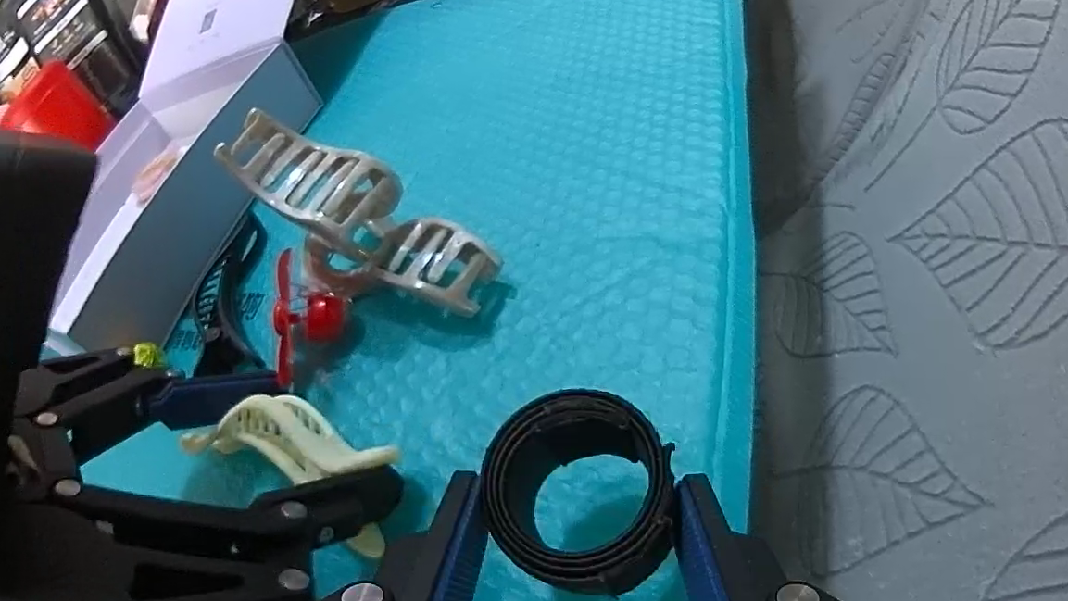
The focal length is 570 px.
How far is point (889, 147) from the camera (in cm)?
27.5
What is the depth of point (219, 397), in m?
0.177
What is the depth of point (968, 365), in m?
0.193
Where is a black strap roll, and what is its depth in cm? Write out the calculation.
Pixel: (564, 426)
Edges: (480, 492), (673, 492)
Apparent size = 673 - 480 = 193 px
Physical size ≈ 3.9 cm
Depth = focal length × physical size / apparent size = 570 × 3.9 / 193 = 11.5 cm
